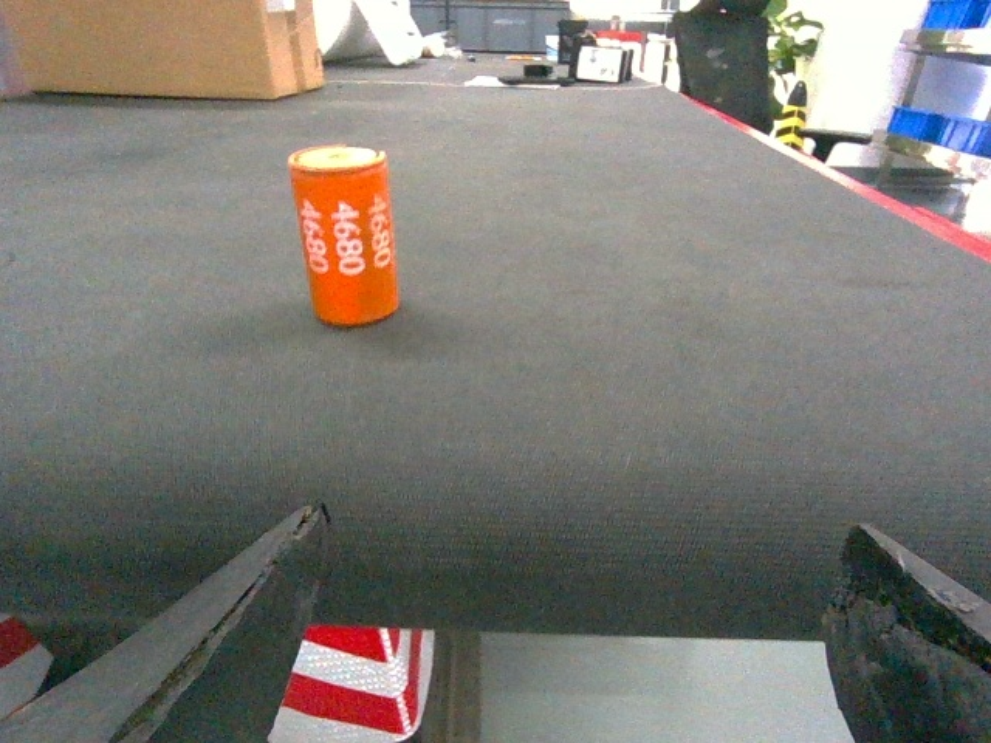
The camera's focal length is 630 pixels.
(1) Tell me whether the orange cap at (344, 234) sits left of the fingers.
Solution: Yes
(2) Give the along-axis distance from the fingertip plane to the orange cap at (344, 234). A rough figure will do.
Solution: 22 cm
